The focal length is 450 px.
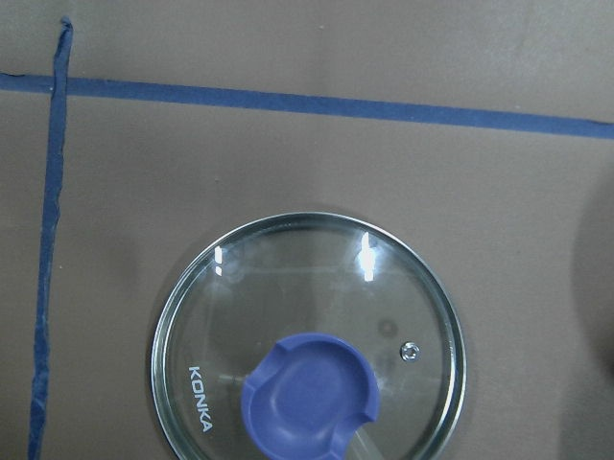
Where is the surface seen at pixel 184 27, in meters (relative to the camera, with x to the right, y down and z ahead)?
(-0.068, -0.114, 0.248)

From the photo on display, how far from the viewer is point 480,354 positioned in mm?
254

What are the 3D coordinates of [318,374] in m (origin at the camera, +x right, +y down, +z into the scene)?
(0.005, 0.064, 0.202)

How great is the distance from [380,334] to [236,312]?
0.270 ft

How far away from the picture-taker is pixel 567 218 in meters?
0.253

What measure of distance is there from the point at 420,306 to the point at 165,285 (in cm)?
14.5

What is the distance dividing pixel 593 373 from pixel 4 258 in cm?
34.1

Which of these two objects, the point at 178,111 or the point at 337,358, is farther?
the point at 178,111

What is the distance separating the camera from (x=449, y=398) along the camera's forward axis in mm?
253

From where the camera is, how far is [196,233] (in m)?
0.251

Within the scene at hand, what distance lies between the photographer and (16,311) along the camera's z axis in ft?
0.825

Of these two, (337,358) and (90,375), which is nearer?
(337,358)

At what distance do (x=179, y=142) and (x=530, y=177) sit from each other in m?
0.198

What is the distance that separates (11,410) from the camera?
253 mm

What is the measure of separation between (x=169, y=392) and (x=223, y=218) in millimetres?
103

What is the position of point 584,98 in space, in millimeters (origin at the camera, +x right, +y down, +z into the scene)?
(156, -76, 251)

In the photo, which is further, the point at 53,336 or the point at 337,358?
the point at 53,336

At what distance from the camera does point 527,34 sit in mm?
249

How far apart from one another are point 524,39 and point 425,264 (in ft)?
0.453

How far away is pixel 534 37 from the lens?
0.249 metres

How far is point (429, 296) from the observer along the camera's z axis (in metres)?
0.252
